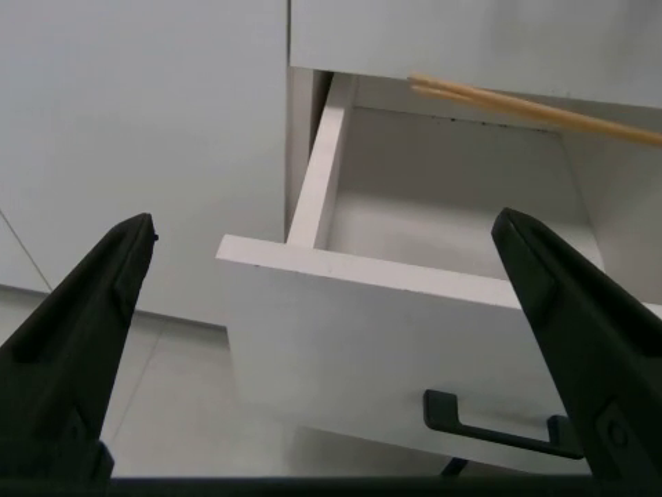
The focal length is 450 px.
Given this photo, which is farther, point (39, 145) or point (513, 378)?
point (39, 145)

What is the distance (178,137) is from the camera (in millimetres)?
395

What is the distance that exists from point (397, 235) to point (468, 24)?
0.208 m

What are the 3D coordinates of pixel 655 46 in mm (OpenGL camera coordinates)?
(204, 128, -300)

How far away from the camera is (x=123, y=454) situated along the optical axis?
61.3 cm

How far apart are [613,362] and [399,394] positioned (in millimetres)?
214

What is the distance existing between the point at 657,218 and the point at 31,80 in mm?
541

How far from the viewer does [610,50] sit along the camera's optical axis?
30.4 centimetres

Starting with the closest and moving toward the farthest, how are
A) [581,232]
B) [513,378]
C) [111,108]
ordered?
[513,378], [111,108], [581,232]

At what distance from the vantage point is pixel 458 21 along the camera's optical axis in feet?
0.990

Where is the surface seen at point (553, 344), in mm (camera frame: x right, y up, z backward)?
(51, -22, -107)

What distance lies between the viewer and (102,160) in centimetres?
42.7

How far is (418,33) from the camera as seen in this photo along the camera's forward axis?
1.017 feet

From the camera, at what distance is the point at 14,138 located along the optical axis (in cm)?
42.0

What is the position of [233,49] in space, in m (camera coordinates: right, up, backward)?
(-0.073, 0.149, -0.332)

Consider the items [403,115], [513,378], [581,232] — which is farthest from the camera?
[403,115]

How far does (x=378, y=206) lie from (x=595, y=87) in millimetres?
216

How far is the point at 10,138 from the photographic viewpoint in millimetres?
421

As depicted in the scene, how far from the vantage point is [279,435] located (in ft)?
2.129

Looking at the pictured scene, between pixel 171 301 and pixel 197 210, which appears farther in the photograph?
pixel 171 301

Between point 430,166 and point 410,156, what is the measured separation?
2.7 cm

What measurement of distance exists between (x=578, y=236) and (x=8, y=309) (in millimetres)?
862

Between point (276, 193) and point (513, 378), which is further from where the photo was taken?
point (276, 193)
